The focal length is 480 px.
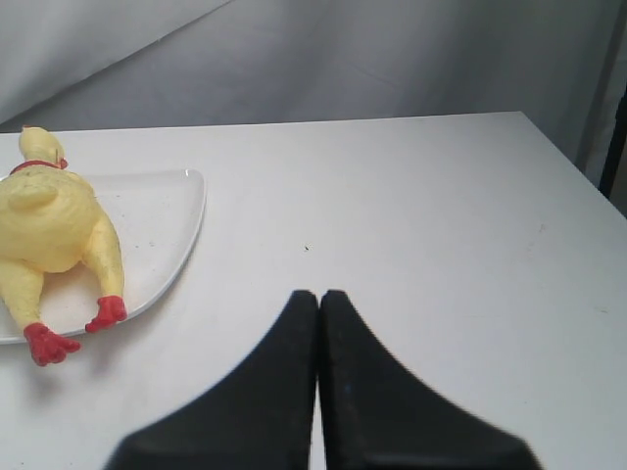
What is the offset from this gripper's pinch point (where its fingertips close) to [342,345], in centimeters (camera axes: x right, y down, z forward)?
(0.4, -1.0, -3.2)

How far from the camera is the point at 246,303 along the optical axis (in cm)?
37.8

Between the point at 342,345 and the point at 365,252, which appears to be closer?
the point at 342,345

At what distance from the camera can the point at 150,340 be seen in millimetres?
350

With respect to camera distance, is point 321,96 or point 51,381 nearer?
point 51,381

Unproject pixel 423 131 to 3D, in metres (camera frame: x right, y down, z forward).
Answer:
(0.145, -0.109, 0.628)

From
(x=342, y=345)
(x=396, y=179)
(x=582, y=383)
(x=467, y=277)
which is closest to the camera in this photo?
(x=342, y=345)

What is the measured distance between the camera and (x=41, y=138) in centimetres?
53.3

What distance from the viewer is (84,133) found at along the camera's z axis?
652mm

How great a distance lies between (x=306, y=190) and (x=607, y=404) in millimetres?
320

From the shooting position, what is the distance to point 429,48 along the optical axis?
85.4 cm

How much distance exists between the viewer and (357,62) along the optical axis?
87.9 cm

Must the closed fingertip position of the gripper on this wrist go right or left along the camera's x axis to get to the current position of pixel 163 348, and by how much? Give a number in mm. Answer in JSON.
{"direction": "left", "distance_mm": 107}

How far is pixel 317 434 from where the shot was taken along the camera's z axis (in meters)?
0.289

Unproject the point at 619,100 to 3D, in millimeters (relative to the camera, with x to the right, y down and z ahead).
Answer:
(533, -200, 845)

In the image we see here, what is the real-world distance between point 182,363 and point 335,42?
2.235 feet

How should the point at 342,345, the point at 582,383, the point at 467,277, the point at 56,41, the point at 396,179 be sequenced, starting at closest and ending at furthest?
the point at 342,345 → the point at 582,383 → the point at 467,277 → the point at 396,179 → the point at 56,41

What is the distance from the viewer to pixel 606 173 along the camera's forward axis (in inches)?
32.43

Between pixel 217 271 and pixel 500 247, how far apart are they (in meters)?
0.247

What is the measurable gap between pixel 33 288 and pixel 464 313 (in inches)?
12.30

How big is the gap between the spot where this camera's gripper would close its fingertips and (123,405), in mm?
238

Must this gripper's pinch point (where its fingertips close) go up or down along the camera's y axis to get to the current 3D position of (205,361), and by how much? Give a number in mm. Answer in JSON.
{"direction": "down", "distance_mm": 67}

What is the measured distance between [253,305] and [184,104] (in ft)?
2.093

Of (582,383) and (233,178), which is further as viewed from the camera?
(233,178)

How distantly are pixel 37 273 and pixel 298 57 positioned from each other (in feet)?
2.109

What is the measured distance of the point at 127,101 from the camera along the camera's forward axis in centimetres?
90.6

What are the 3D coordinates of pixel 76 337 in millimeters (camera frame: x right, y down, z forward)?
(-171, 88, 354)
